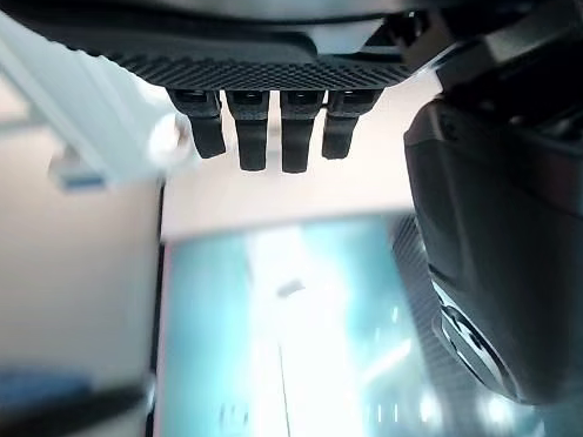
Quick one: depth of the spot at pixel (x=527, y=150)?
4.8 cm.
Which one is more distant from the lens: the spot at pixel (x=426, y=202) or the spot at pixel (x=11, y=412)?
The spot at pixel (x=11, y=412).
What's the camera depth reading for the spot at pixel (x=7, y=27)?
46.8 cm.
what is distance of the spot at pixel (x=73, y=431) to the camera
34.1 cm.
The spot at pixel (x=246, y=163): more than 7 cm from the lens or not?
Yes.
Work out how far the spot at pixel (x=118, y=410) is from the camera's viewpoint.
41.3 cm.
